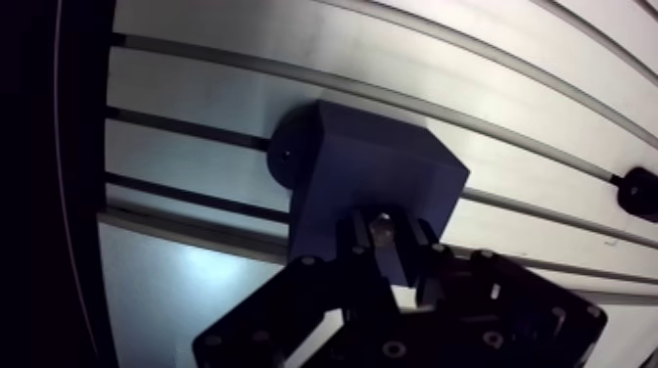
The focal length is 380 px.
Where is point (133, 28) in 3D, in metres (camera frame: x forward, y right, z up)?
(0.197, -0.111, 0.098)

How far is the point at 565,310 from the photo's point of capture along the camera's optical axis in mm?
95

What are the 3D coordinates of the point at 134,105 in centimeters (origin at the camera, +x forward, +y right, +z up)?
(22.0, -11.7, 5.4)

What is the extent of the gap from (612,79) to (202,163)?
1.036 feet

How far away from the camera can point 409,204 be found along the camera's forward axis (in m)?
0.18

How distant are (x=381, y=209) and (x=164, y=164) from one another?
149mm

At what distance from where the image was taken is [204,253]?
0.856 ft

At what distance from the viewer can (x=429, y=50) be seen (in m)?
0.21

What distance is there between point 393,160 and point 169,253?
18.0 cm

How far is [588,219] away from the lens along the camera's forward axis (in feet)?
0.90

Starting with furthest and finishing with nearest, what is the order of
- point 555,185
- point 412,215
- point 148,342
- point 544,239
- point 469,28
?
point 148,342 > point 544,239 > point 555,185 > point 469,28 > point 412,215

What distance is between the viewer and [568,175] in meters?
0.25

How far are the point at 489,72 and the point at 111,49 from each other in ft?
0.80

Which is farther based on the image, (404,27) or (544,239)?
(544,239)

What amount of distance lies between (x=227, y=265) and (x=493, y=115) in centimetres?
21.6

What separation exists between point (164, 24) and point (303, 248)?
0.15 m

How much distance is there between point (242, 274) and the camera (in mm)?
270

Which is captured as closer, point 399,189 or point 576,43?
point 399,189

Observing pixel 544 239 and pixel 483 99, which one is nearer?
pixel 483 99

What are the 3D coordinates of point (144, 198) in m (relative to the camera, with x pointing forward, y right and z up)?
(0.252, -0.123, -0.008)

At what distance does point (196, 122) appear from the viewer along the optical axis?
0.23 metres

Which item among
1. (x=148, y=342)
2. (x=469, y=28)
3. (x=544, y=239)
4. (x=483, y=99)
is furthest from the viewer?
(x=148, y=342)

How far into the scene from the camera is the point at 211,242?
260 millimetres
